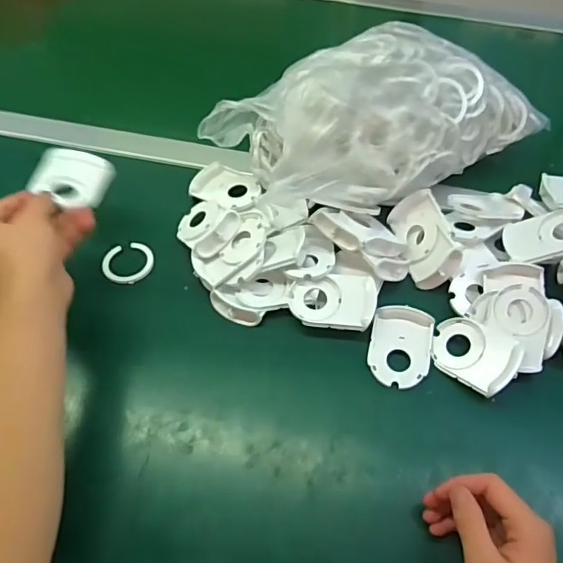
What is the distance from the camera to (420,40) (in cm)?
55.5

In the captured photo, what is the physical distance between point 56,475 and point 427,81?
490mm

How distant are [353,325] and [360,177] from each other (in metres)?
0.165

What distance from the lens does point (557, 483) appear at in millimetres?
388

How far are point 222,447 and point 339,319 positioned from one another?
0.158 meters

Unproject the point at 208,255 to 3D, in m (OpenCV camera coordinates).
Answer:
(-0.072, -0.027, 0.528)

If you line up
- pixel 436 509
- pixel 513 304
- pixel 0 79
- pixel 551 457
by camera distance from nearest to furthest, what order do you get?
pixel 436 509 < pixel 551 457 < pixel 513 304 < pixel 0 79

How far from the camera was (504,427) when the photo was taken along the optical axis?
421mm

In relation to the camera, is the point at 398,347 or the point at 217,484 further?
the point at 398,347

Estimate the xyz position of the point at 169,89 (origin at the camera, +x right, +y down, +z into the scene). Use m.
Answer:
(-0.264, -0.472, 1.275)

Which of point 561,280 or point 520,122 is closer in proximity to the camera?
point 561,280

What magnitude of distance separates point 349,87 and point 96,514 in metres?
0.451

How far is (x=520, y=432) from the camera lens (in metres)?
0.417

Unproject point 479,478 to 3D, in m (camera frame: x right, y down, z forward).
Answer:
(0.144, 0.142, 0.335)

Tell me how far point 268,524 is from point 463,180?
2.016m

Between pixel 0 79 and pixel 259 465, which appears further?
pixel 0 79

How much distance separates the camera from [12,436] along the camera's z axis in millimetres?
354

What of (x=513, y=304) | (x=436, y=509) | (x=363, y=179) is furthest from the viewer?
(x=363, y=179)

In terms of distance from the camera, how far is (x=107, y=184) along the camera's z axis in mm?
539

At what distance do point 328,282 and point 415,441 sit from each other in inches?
6.79

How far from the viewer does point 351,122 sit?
524mm

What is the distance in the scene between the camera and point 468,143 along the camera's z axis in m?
0.532

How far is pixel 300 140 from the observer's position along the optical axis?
0.480 m
